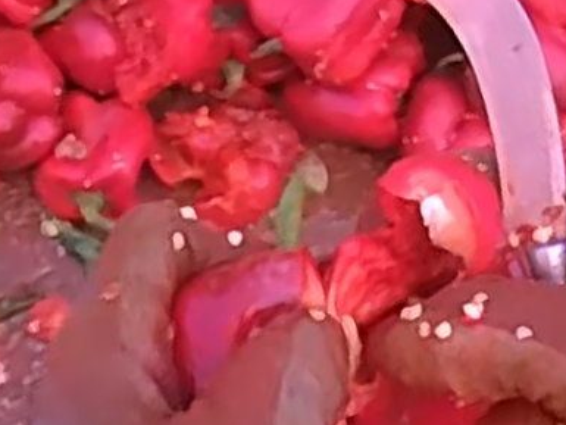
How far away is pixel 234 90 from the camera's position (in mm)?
852

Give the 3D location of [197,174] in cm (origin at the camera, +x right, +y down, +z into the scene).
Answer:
(-6.5, -2.9, 84.1)

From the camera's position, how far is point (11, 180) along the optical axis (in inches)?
33.37

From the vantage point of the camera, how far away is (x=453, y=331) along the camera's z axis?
0.911 ft

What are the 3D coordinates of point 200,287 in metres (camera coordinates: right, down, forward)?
(-0.022, 0.020, 0.298)

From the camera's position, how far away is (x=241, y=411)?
263 millimetres

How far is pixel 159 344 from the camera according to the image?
0.279 metres

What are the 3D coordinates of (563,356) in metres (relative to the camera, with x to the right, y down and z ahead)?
(0.066, 0.034, 0.267)

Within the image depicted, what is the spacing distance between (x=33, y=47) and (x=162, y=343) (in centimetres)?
56.2

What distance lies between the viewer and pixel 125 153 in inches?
30.92

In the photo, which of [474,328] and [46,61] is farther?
[46,61]

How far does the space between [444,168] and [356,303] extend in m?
0.046

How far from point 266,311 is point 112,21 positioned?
0.561 metres

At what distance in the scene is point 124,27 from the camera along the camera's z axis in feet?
2.676

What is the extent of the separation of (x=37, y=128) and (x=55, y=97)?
0.026 metres

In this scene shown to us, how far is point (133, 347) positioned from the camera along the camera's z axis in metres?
0.274

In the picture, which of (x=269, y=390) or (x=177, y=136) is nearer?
(x=269, y=390)

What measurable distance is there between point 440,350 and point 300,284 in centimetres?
4.2

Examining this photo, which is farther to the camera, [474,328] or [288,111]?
[288,111]

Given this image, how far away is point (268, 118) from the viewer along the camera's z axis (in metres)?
0.857

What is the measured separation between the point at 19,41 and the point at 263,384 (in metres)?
0.600
